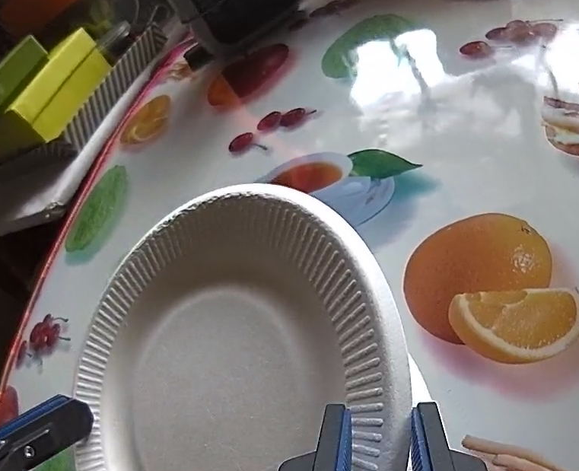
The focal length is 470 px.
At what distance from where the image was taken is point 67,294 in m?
0.349

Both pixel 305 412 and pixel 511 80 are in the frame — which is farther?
pixel 511 80

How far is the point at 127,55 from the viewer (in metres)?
0.574

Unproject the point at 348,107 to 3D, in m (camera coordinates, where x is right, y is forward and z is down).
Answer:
(0.036, 0.297, -0.084)

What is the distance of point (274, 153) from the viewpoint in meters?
0.306

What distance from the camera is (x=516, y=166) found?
0.207m

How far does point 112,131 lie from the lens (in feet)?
1.836

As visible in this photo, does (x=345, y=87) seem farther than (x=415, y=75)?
Yes

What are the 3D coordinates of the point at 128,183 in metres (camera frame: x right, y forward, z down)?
(-0.140, 0.391, -0.047)

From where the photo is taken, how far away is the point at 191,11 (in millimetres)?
392

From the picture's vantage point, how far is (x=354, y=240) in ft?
0.479

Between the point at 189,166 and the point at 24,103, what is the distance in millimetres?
315

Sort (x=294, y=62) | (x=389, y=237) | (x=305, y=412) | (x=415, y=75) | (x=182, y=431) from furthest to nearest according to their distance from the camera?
(x=294, y=62) > (x=415, y=75) > (x=389, y=237) > (x=182, y=431) > (x=305, y=412)

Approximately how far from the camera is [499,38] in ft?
0.897

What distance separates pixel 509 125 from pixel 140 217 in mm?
263

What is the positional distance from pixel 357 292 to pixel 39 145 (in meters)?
0.564

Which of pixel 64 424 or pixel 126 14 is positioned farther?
pixel 126 14

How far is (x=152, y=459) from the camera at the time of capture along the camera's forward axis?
17.6 centimetres

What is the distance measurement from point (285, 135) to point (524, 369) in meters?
0.217

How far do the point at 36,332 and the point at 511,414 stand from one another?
35.6 cm

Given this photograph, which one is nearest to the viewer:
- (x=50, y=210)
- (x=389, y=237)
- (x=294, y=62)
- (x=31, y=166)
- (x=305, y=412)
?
(x=305, y=412)

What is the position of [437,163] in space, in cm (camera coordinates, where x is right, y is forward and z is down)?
(7.5, 23.2, -3.8)

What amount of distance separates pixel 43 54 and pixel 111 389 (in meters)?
0.502
